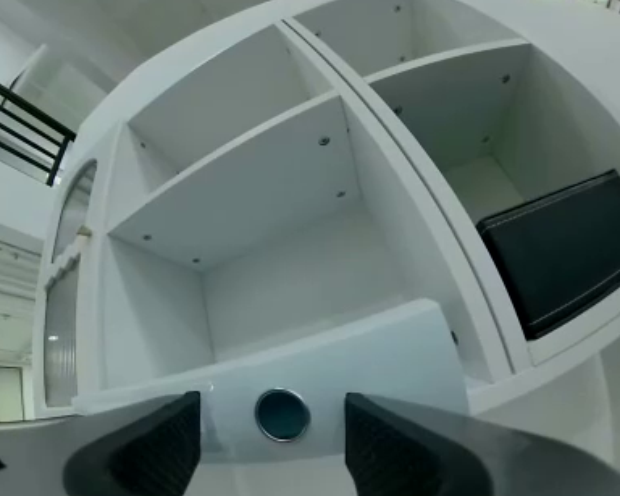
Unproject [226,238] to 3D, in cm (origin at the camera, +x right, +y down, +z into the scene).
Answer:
(-15.4, -2.0, 43.9)

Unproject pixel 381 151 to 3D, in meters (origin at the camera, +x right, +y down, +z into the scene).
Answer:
(0.067, -0.090, 0.223)

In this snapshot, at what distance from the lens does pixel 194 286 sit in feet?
1.574

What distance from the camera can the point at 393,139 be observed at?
0.742ft

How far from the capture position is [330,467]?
31.5 cm

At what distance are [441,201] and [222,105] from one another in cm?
53.7

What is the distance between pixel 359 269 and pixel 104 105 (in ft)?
8.549

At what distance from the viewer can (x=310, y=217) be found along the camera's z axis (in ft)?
1.522

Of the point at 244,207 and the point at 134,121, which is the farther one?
the point at 134,121

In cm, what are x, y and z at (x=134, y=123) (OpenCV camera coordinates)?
(-39.5, -30.7, 46.3)

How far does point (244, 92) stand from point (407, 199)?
0.488m

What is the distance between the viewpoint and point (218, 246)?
1.488 feet

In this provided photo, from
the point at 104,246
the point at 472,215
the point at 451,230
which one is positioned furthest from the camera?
the point at 472,215

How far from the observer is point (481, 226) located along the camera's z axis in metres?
0.178

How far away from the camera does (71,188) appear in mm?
439

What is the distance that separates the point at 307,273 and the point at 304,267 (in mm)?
14

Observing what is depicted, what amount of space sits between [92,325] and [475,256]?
420 mm

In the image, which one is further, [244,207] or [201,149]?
[201,149]

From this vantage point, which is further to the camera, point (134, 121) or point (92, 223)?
point (134, 121)

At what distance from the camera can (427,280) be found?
243 millimetres

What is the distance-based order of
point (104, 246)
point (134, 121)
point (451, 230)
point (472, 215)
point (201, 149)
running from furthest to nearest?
point (201, 149) → point (134, 121) → point (472, 215) → point (104, 246) → point (451, 230)

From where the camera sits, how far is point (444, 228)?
0.180 m

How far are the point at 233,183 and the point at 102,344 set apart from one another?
0.933 ft
